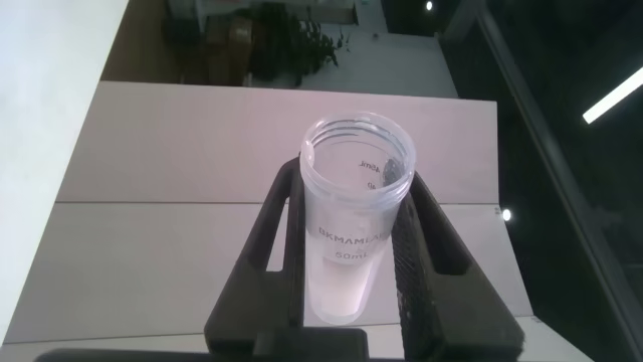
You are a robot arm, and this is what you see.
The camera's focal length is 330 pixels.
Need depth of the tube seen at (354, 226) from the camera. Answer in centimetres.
About 10.6cm
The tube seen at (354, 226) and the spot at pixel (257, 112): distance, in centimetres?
About 108.3cm
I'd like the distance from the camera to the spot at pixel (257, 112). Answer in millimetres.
About 1132mm
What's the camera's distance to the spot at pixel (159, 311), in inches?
About 35.9in
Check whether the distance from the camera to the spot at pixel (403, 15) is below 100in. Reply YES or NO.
NO
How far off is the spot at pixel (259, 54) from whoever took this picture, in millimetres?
About 3616mm
